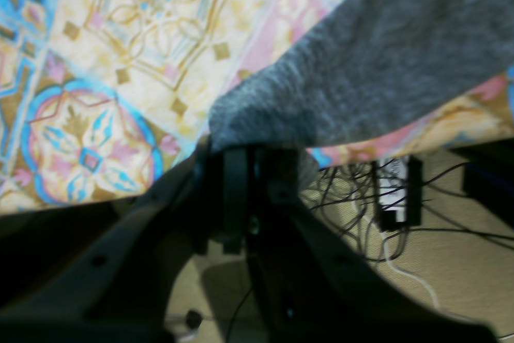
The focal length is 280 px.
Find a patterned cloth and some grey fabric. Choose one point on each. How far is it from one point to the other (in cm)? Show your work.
Patterned cloth: pixel (60, 76), depth ≈ 15.0 cm
Grey fabric: pixel (417, 39), depth ≈ 10.8 cm
Gap in the image plane ≈ 16.3 cm
Depth gap = 15.0 − 10.8 = 4.2 cm
Total distance = √(gap in the image plane² + depth gap²) = √(16.3² + 4.2²) = 16.8 cm
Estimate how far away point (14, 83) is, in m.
0.155
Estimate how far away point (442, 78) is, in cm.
11.3
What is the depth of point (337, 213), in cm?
95.3
